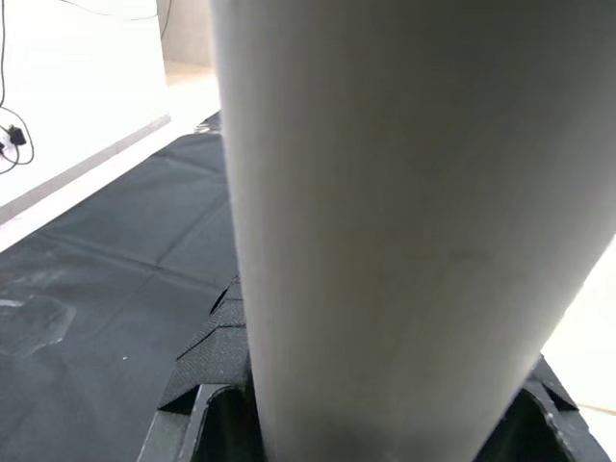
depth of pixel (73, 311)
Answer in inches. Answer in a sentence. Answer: The distance from the camera to pixel (73, 311) comes out to 13.7 in.
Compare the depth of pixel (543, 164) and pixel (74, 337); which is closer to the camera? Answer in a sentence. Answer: Of pixel (543, 164) and pixel (74, 337), the lower depth value goes to pixel (543, 164).
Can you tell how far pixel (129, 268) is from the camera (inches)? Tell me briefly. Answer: Looking through the camera, pixel (129, 268) is about 15.6 in away.
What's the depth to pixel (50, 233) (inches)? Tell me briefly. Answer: The z-distance from the camera to pixel (50, 233) is 16.9 in.
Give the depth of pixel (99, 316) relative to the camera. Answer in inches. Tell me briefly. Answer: The camera is separated from pixel (99, 316) by 13.6 in.
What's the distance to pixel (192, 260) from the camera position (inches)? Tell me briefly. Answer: Pixel (192, 260) lies at roughly 16.3 in from the camera.
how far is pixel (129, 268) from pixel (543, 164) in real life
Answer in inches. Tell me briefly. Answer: As the crow flies, pixel (543, 164) to pixel (129, 268) is 16.3 in.
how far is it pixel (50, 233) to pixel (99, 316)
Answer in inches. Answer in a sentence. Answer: Pixel (99, 316) lies at a distance from pixel (50, 233) of about 5.8 in.
